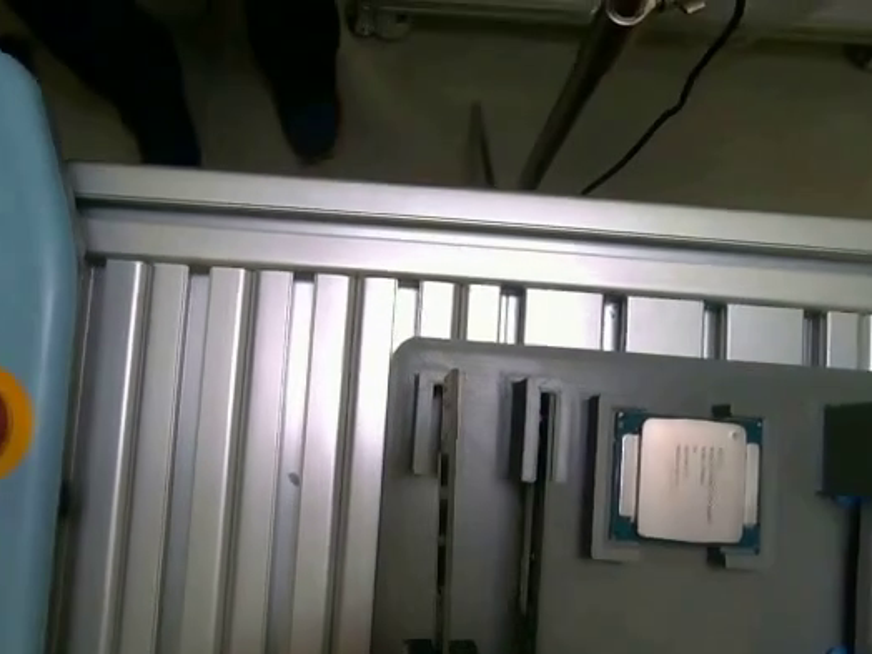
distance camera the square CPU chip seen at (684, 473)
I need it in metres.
0.224 m
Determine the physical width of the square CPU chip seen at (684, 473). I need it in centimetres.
5.0 cm
